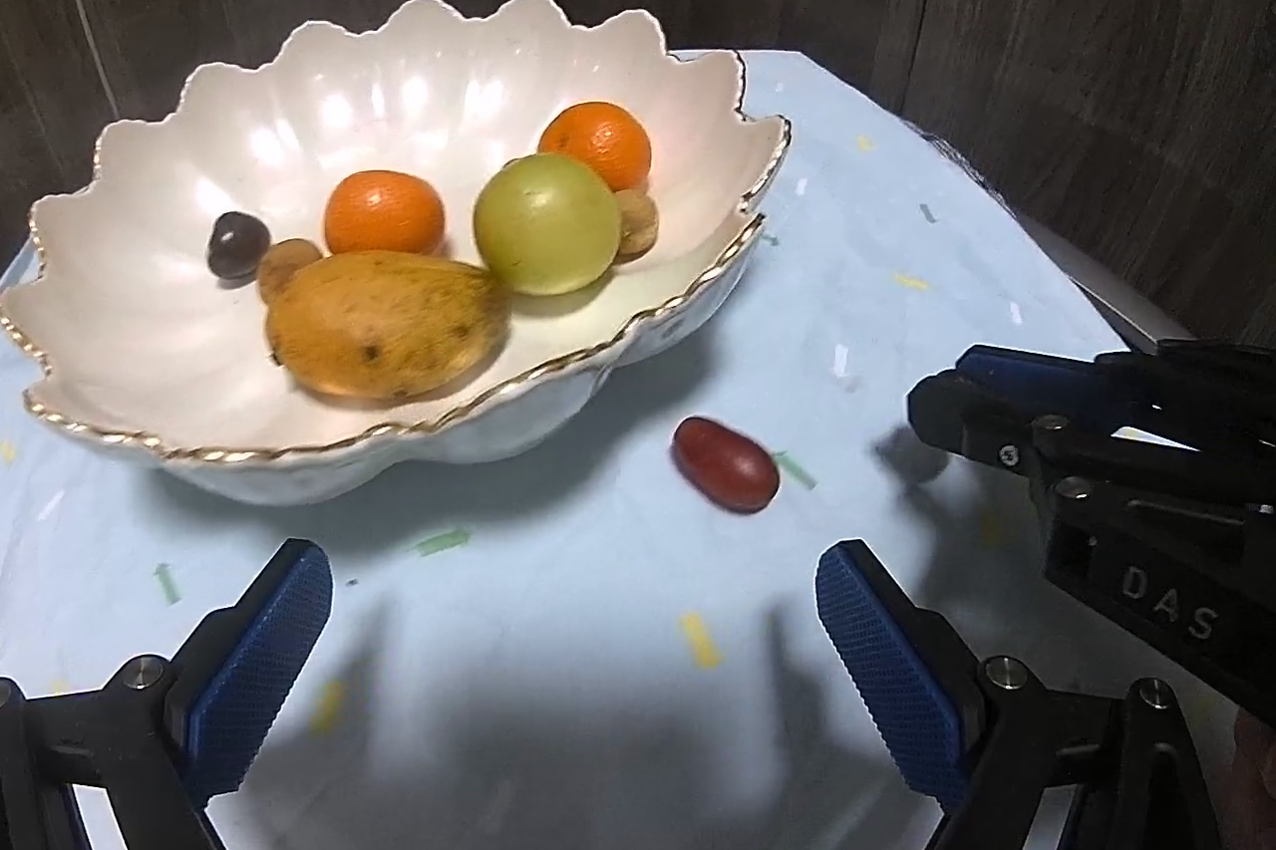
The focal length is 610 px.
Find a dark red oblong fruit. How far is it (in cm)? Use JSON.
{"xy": [727, 466], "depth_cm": 16.0}
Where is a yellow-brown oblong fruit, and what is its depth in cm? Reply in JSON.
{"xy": [383, 327], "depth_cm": 16.3}
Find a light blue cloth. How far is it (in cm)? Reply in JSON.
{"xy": [577, 744], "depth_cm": 12.4}
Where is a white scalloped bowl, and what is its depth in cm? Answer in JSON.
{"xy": [157, 363], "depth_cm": 18.3}
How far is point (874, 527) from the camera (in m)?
0.156
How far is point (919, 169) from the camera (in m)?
0.274
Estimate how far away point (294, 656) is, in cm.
9.1
